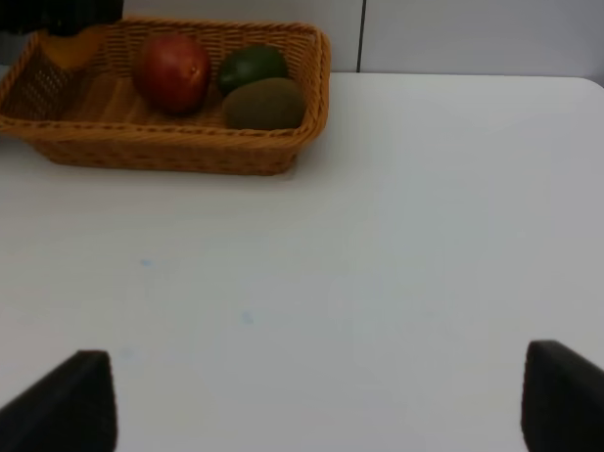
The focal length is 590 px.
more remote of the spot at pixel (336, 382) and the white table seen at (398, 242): white table seen at (398, 242)
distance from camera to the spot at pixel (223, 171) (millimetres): 548
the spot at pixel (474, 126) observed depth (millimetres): 610
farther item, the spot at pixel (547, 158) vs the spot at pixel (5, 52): spot at pixel (5, 52)
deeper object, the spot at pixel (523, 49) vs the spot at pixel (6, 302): spot at pixel (523, 49)
